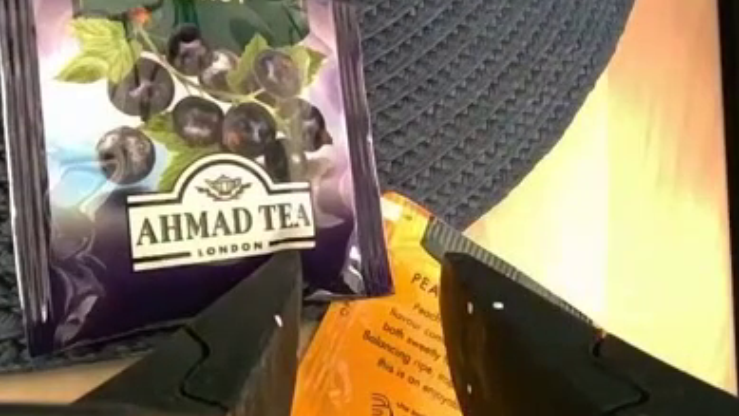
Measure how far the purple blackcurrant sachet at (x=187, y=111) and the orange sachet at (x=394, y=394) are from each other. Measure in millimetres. About 65 millimetres.
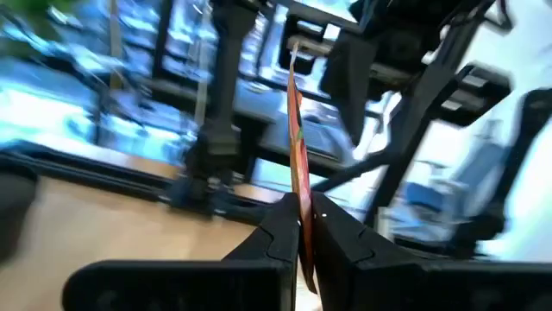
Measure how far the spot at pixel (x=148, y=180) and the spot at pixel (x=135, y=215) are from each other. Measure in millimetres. About 103 millimetres.
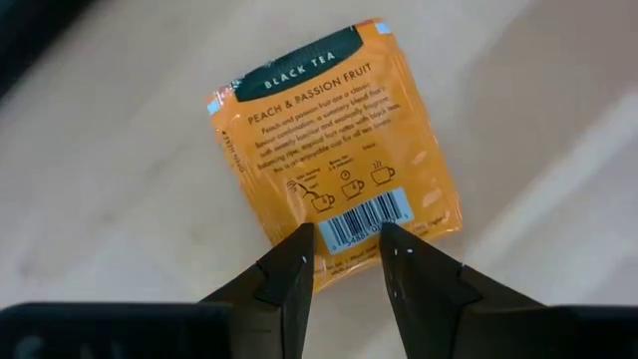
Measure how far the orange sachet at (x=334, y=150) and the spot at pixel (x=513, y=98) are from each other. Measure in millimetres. About 49 millimetres.
